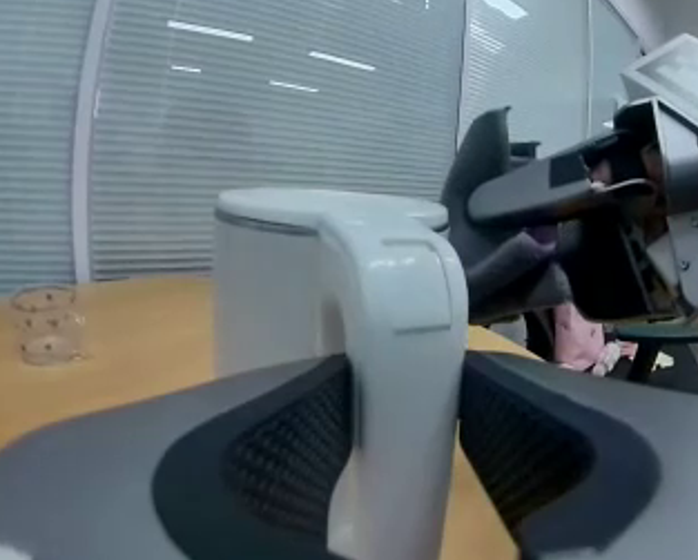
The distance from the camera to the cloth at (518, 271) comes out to sixteen centimetres.
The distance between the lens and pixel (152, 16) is fifty-eight centimetres.
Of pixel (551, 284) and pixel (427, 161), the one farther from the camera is pixel (427, 161).
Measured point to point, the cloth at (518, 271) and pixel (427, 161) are ninety-eight centimetres apart.
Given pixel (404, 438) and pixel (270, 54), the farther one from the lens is pixel (270, 54).
